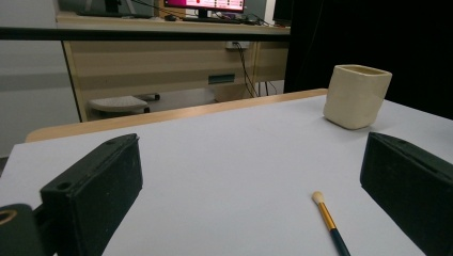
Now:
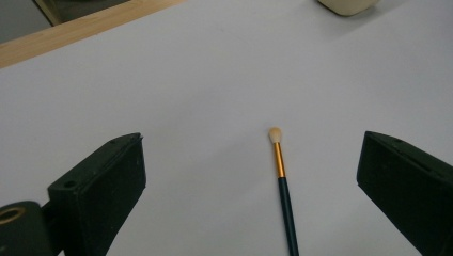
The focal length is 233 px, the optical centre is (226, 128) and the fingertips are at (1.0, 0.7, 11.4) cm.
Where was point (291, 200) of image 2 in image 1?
[346, 249]
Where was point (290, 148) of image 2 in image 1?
[333, 209]
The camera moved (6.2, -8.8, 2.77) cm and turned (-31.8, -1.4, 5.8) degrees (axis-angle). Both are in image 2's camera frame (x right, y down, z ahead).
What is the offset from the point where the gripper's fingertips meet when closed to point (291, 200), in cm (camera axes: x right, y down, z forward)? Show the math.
Same point in image 1: (346, 249)
Lens distortion: small
Without the rotation = (346, 249) rotated by (31.8, 1.4, -5.8) degrees = (345, 99)
Shift in y = 99 - 200 = -101 px
Pixels from centre = 99 - 128 = -29 px
Depth = (focal length · move down - pixels from centre · move ahead) / shift = (233 · (-8.8) - (-29) · 2.77) / (-101) = (-2050.4 - (-80.33)) / (-101) = -1970.07 / (-101) = 19.5 cm
Right of the camera = (x - centre x) · depth / focal length = (291 - 226) · 19.5 / 233 = 5.4 cm
Down from the camera = (y - centre y) · depth / focal length = (200 - 128) · 19.5 / 233 = 6.0 cm
Offset = (right, down, depth) - fingertips = (5.4, 6.0, 19.5) - (1.0, 0.7, 11.4) = (4.4, 5.3, 8.1) cm
Would the fingertips close on that exact spot? no
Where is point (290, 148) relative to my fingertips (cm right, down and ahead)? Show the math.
Same point in image 1: (333, 209)
Lens distortion: small
Without the rotation = (333, 209) rotated by (31.8, 1.4, -5.8) degrees = (339, 65)
Shift in y = 65 - 148 = -83 px
Pixels from centre = 65 - 128 = -63 px
Depth = (focal length · move down - pixels from centre · move ahead) / shift = (233 · (-8.8) - (-63) · 2.77) / (-83) = (-2050.4 - (-174.51)) / (-83) = -1875.89 / (-83) = 22.6 cm
Right of the camera = (x - centre x) · depth / focal length = (290 - 226) · 22.6 / 233 = 6.2 cm
Down from the camera = (y - centre y) · depth / focal length = (148 - 128) · 22.6 / 233 = 1.9 cm
Offset = (right, down, depth) - fingertips = (6.2, 1.9, 22.6) - (1.0, 0.7, 11.4) = (5.2, 1.2, 11.2) cm
Would the fingertips close on that exact spot? no
